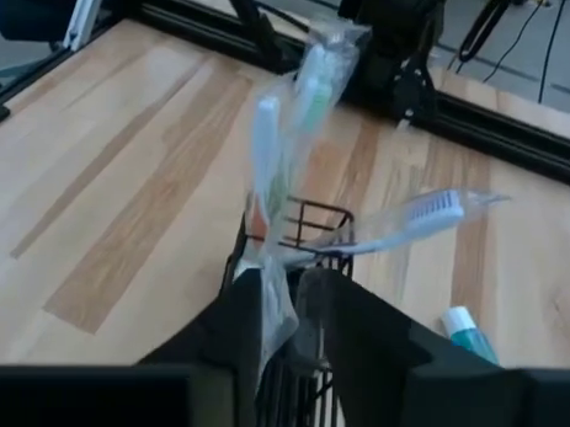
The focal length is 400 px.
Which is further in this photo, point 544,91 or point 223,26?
point 544,91

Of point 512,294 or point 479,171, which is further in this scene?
point 479,171

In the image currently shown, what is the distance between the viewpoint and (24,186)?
34.8 cm

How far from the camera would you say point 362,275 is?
37.5cm

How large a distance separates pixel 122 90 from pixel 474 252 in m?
0.430

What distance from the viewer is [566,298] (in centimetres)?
41.4

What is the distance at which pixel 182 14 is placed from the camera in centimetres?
57.1

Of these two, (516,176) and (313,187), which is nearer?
(313,187)

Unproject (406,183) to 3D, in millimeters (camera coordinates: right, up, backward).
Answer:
(137, 34, -468)

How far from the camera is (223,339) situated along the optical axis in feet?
0.216

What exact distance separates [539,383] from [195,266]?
32.1cm

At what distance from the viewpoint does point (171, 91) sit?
1.570 ft

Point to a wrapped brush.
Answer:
[272, 179]

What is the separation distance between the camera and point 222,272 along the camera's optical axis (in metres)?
0.344

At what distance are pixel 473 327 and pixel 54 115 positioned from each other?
45.5 cm

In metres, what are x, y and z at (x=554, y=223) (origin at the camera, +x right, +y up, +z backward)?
(0.307, -0.011, -0.481)

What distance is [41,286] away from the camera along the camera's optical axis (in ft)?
0.975

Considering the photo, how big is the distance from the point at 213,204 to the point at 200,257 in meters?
0.062
